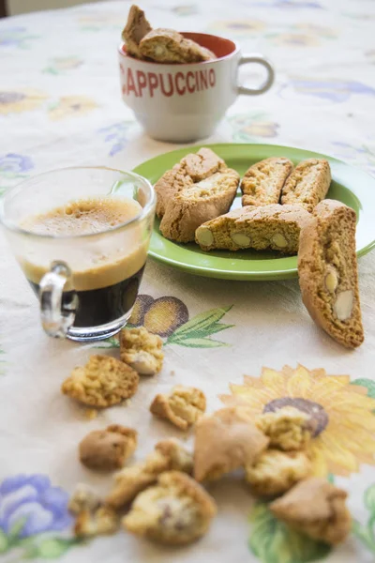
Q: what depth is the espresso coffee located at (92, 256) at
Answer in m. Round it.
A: Around 0.46 metres.
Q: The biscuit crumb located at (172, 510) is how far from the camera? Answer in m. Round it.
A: Around 0.38 metres.
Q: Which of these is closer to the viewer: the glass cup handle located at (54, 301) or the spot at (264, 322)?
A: The glass cup handle located at (54, 301).
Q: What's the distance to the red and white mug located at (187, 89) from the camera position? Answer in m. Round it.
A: Around 0.66 metres.
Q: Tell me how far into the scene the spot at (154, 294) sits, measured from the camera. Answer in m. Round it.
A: Around 0.52 metres.
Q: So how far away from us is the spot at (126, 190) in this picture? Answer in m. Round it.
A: Around 0.51 metres.
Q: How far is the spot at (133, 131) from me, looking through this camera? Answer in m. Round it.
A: Around 0.73 metres.
